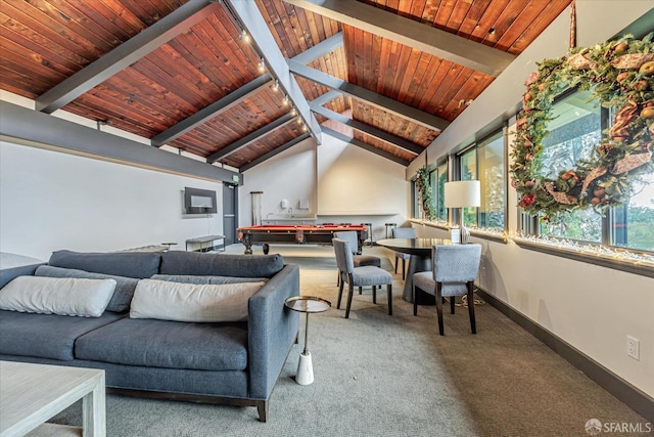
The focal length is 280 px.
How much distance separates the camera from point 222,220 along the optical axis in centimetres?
918

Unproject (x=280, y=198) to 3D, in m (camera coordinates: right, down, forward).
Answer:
(-1.63, -0.72, 9.87)

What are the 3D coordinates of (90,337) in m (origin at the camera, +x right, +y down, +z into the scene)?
(-1.43, 0.72, 1.70)

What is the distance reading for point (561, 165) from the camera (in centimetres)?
238

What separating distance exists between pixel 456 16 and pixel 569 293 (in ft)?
8.67

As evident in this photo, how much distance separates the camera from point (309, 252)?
7973 mm

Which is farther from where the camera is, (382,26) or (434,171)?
(434,171)

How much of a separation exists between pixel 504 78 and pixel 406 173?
20.9 ft

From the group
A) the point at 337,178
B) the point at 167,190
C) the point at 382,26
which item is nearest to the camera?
the point at 382,26

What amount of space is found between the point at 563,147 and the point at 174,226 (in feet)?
23.5

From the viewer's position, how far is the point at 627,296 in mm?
1637

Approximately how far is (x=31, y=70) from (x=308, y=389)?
15.2 ft

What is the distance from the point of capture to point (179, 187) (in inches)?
273

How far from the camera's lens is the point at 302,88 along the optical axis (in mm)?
6387

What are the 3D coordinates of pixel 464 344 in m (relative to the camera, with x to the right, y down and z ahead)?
(1.19, 1.09, 2.44)

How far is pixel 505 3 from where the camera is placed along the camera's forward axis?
2352 mm

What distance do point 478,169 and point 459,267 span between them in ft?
7.45

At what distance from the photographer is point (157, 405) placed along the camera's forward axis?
169cm

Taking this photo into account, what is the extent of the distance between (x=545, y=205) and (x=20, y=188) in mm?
5694

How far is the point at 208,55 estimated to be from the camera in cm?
428

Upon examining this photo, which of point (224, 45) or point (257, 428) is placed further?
point (224, 45)

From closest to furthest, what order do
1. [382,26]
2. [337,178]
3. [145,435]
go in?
[145,435]
[382,26]
[337,178]

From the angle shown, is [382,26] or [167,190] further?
[167,190]
